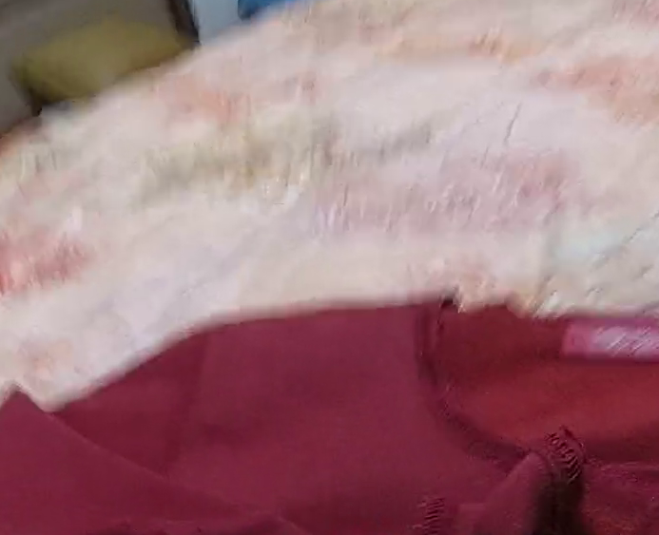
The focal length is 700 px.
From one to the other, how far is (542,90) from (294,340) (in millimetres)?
351

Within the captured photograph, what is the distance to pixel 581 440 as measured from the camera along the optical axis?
206 mm

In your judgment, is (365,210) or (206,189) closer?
(365,210)

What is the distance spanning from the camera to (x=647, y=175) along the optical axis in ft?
1.164

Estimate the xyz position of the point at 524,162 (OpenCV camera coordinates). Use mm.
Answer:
(115, -65, 411)

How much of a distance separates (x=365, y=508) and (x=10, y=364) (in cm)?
28.4

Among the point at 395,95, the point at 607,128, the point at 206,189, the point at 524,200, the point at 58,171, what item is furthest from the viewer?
the point at 58,171

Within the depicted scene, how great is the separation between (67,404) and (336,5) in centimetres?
115.9

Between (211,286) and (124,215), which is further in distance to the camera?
(124,215)

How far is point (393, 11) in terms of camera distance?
1147 millimetres

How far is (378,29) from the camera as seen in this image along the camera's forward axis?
3.402ft

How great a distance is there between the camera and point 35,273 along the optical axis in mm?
520

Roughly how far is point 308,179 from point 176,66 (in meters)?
0.852

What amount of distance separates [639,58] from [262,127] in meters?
0.353

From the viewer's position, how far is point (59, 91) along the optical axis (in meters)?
1.611

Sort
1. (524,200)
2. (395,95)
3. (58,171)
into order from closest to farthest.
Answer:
(524,200), (395,95), (58,171)

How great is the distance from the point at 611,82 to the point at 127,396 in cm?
43.9

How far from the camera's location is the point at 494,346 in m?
0.264

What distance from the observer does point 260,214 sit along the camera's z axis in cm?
47.1

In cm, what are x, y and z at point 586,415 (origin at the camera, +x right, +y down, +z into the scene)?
(8.4, 4.8, 21.6)

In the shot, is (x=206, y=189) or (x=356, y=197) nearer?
(x=356, y=197)

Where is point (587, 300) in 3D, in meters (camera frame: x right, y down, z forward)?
(0.106, 0.013, 0.276)

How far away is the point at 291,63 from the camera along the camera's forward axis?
3.132ft
